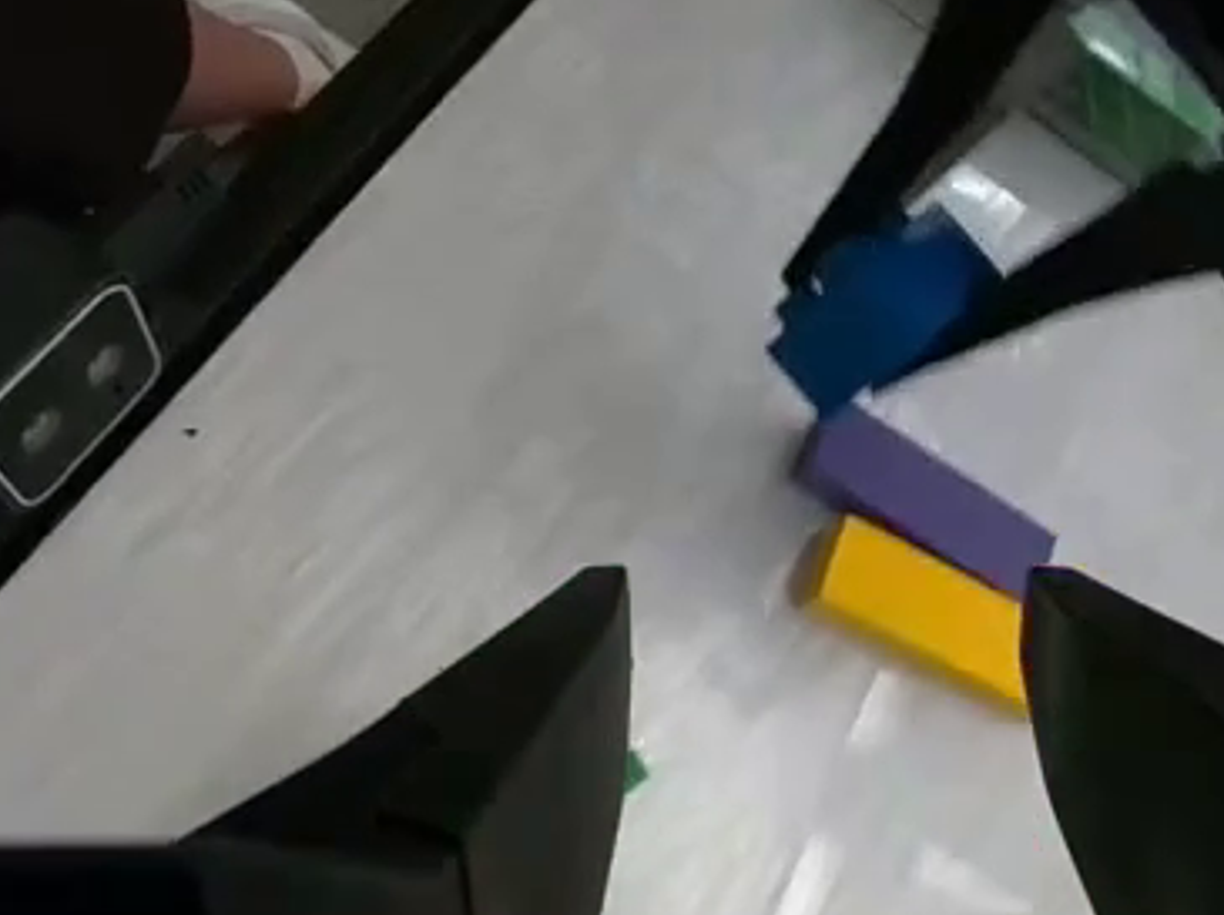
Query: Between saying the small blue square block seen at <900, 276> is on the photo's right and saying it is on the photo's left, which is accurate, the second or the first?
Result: the first
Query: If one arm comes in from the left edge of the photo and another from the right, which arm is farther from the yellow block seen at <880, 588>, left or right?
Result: left
